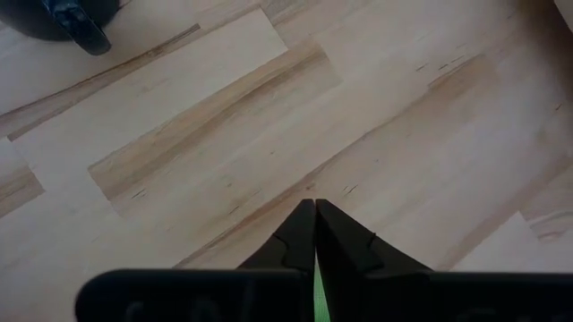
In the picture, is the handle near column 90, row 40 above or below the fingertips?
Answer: Above.
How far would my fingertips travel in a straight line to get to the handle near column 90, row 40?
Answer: Approx. 163 millimeters.
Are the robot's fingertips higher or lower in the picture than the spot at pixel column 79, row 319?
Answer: Higher.
